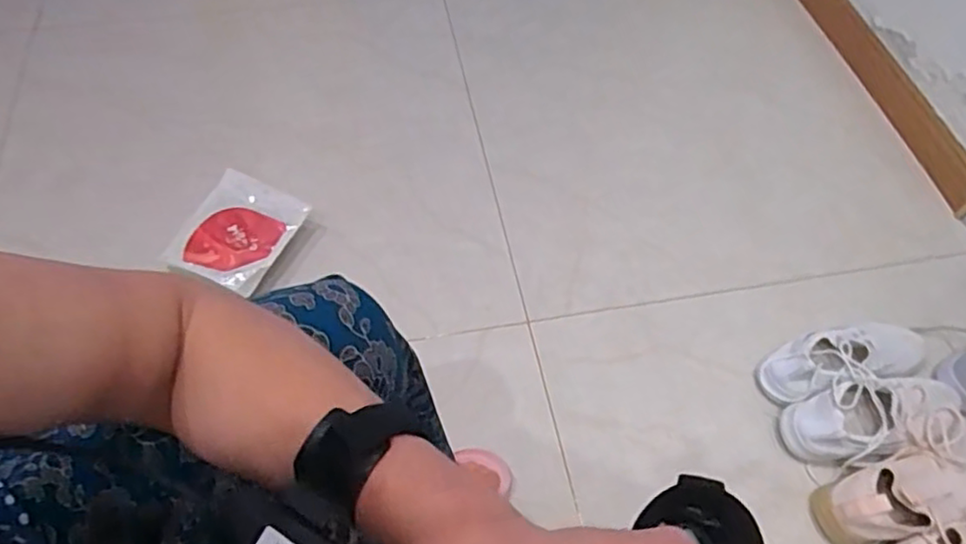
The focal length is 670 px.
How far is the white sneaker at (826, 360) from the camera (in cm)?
91.9
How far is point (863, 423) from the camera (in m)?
0.820
